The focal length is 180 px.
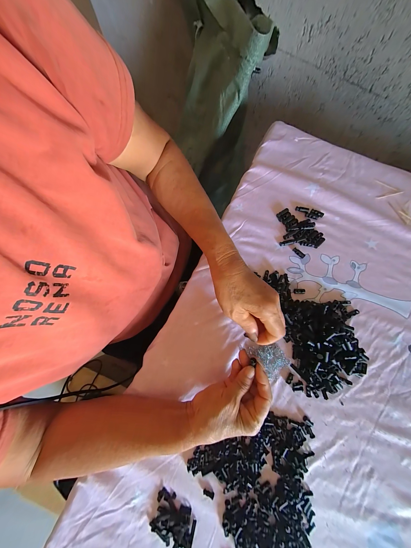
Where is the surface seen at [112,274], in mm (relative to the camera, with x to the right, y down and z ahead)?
(-119, 1, 236)

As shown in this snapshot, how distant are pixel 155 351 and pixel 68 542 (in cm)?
28.7

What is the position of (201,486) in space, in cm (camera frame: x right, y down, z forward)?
(-0.6, 32.5, 28.3)

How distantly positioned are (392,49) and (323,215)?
0.428m

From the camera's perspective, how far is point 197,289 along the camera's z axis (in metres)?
0.340

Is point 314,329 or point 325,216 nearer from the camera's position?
point 314,329

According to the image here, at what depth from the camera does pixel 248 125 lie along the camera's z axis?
0.705 m

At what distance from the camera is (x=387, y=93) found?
1.555 feet

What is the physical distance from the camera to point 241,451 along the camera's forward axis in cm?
29.0

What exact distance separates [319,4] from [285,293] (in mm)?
651

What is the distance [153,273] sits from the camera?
0.295m

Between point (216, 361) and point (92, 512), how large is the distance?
28.5 cm

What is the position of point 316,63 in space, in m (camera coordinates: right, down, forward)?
(0.297, -0.565, 0.495)

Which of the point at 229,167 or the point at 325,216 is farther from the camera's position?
the point at 229,167

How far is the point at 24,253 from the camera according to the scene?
15.2 cm

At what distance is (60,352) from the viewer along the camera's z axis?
0.756 feet

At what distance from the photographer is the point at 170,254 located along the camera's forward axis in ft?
1.118

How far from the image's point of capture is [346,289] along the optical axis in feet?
1.126

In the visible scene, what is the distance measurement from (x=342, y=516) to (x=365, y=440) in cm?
11.0

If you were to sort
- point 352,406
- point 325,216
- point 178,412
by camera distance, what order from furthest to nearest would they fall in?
point 325,216
point 352,406
point 178,412

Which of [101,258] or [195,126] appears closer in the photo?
[101,258]

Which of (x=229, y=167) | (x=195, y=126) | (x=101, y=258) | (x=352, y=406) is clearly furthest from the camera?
(x=229, y=167)

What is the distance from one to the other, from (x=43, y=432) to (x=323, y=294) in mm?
480
